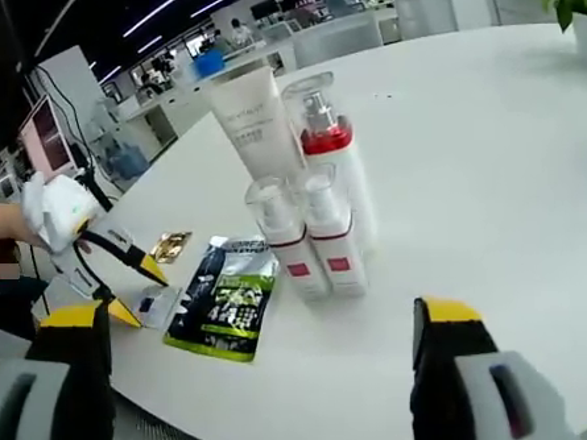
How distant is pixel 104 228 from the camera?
0.279 m

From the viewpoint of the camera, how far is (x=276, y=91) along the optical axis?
0.183m

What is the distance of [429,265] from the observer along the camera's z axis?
223mm

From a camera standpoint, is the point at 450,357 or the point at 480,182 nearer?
the point at 450,357

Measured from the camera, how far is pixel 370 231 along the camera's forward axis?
0.798 feet

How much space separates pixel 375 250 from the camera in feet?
0.856

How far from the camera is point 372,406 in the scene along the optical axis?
156 mm

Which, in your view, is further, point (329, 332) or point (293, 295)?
point (293, 295)

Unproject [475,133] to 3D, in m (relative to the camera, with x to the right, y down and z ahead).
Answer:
(0.263, -0.109, 0.319)

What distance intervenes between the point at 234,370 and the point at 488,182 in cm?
31.8

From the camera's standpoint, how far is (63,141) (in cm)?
50.9

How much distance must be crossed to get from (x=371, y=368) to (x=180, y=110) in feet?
10.255

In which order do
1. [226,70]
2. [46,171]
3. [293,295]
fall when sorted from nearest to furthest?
[293,295], [46,171], [226,70]

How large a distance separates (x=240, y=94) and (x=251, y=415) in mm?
249

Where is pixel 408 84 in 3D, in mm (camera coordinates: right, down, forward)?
(263, -285, 523)

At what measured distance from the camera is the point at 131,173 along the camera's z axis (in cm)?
312.5

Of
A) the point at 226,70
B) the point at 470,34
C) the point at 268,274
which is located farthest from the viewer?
the point at 226,70

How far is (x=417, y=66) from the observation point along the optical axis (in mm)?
595

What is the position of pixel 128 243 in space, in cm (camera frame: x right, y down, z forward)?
(-20.0, 3.4, 29.8)

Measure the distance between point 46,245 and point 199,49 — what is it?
18.319 feet

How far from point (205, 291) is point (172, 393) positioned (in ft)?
0.408

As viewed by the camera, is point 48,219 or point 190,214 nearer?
point 48,219

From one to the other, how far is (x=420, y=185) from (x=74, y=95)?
4.516 m
